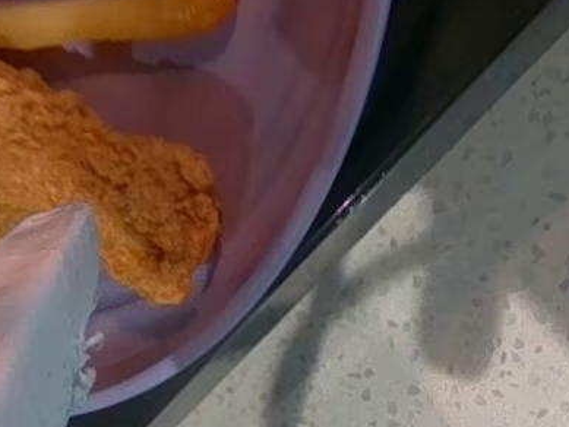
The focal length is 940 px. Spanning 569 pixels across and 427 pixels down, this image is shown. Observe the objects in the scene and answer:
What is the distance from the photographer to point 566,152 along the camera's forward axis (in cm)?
19.6

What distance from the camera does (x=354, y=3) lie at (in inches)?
5.77

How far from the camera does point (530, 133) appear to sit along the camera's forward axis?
0.656 feet

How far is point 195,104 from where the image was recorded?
0.171 metres

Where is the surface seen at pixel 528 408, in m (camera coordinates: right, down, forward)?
(0.055, 0.044, 0.207)

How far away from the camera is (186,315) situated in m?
0.161

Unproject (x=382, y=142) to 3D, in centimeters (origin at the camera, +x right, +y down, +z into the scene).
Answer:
(1.7, -1.2, 16.9)

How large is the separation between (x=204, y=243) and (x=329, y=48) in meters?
0.038

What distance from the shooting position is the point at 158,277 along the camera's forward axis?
15.8 centimetres

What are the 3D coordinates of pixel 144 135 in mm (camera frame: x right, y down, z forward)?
(-25, -14, 174)

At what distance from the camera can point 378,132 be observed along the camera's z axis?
0.168 metres

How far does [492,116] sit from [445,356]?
56 mm

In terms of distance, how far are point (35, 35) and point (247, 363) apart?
11.3cm

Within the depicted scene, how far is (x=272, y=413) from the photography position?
0.250 m

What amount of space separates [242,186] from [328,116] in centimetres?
2.1

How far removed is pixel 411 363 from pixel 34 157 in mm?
104

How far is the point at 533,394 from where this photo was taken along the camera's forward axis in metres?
0.206
